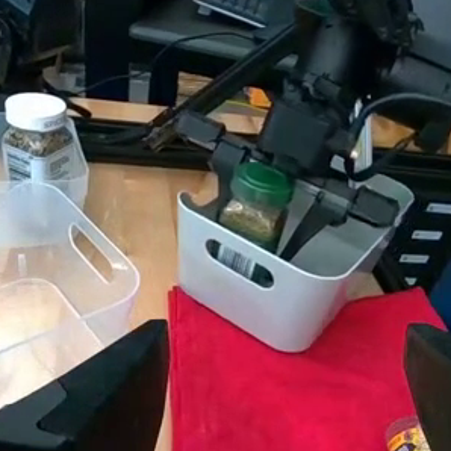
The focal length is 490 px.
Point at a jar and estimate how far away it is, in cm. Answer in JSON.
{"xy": [38, 139], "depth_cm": 37.4}
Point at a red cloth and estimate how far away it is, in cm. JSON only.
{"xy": [283, 416], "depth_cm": 31.6}
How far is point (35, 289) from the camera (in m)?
0.372
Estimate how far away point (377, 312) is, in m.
0.409
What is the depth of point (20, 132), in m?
0.373
